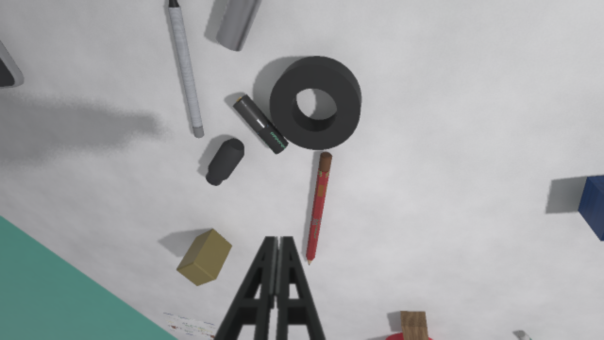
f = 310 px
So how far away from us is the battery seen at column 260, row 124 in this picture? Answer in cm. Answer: 23.3 cm
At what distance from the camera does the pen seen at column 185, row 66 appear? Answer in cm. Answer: 22.3 cm
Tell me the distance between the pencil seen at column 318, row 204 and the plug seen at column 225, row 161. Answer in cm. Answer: 8.9 cm
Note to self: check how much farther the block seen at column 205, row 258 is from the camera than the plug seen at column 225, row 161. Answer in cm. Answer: 6.0 cm
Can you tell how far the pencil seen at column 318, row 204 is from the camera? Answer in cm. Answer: 27.4 cm
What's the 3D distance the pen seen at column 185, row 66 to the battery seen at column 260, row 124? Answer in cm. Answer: 6.7 cm
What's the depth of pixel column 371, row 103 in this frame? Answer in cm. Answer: 22.0 cm
